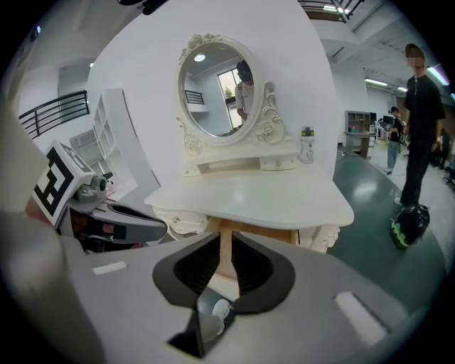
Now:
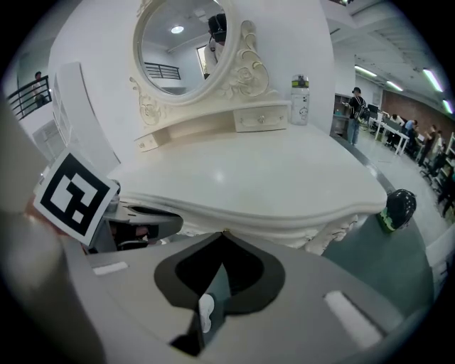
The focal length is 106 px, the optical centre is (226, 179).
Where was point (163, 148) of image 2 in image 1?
[204, 176]
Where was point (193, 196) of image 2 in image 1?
[240, 214]
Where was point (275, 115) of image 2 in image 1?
[288, 160]
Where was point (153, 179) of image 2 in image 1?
[209, 202]
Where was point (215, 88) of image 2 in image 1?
[245, 136]
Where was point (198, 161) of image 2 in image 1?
[238, 192]
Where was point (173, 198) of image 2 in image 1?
[229, 214]
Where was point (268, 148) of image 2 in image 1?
[281, 186]
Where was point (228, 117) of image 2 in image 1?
[254, 157]
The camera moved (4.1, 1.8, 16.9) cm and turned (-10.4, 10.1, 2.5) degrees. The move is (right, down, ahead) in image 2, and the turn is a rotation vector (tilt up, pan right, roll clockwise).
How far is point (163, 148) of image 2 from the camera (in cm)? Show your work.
Same point in image 1: (204, 176)
Lens distortion: too large to triangulate
Depth ≈ 42.3 cm
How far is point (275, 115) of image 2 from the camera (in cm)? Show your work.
Same point in image 1: (288, 160)
Lens distortion: too large to triangulate
Depth ≈ 27.6 cm
